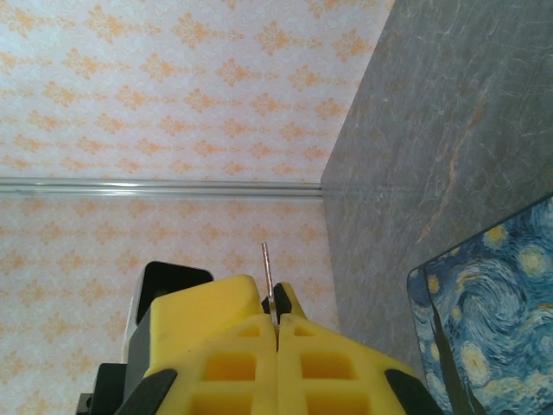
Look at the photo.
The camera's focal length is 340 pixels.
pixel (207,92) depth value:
61.5 cm
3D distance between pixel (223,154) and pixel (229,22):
32.7 cm
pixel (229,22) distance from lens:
49.7 cm
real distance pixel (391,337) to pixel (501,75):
34.3 cm
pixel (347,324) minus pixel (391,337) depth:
17.8 cm
